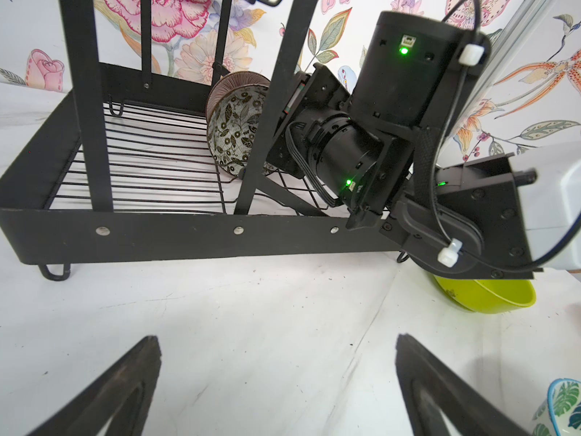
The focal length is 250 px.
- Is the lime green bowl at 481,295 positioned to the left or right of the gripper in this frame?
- right
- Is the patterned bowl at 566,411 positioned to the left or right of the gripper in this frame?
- right
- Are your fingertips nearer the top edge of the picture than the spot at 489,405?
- yes
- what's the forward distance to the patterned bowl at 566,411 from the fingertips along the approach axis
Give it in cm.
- 4.8 centimetres
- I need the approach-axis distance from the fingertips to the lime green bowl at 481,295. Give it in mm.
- 136 millimetres
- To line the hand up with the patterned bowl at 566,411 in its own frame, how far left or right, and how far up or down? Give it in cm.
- right 24.0 centimetres, then down 14.0 centimetres
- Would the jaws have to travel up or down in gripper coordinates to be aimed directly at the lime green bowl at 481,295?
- down
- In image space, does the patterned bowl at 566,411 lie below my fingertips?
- yes
